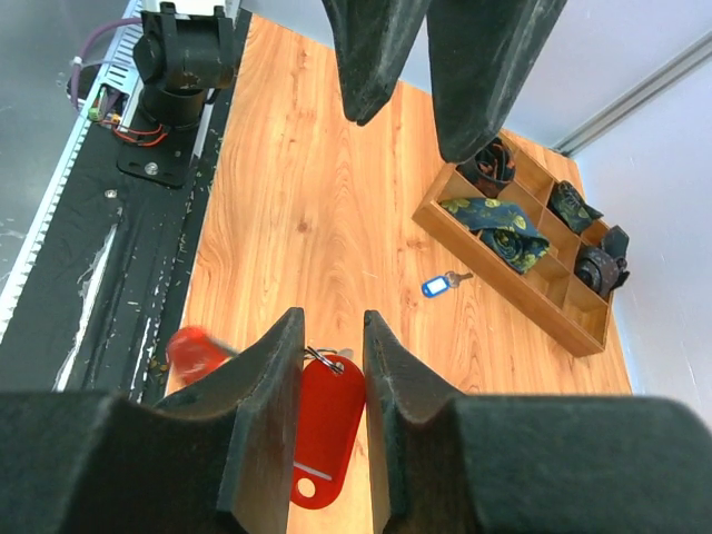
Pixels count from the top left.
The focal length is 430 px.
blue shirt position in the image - Not found
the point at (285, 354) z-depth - 4.1in
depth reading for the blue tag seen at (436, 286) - 23.5in
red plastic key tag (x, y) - (328, 434)
